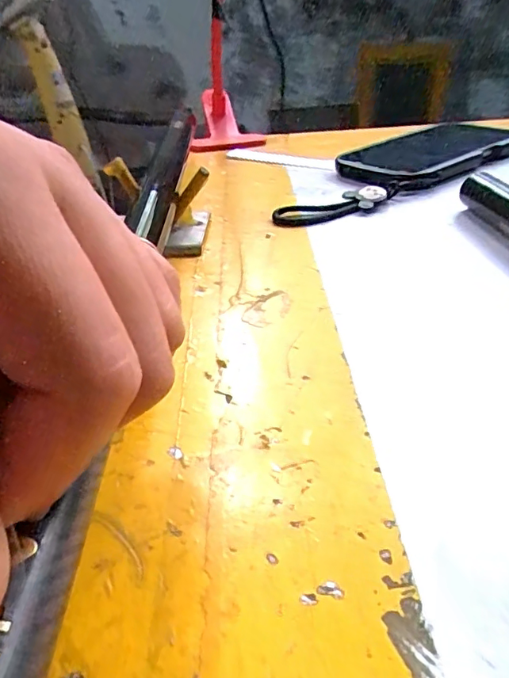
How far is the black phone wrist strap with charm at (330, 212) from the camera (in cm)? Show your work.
Endpoints: (272, 221), (399, 189)
True size ≈ 8.5 cm
Size in the image = √((399 − 272)² + (221 − 189)²) = 131 px
Focal length ≈ 500 px
Distance from the camera = focal length × true size / size in the image = 500 × 8.5 / 131 = 32.4 cm
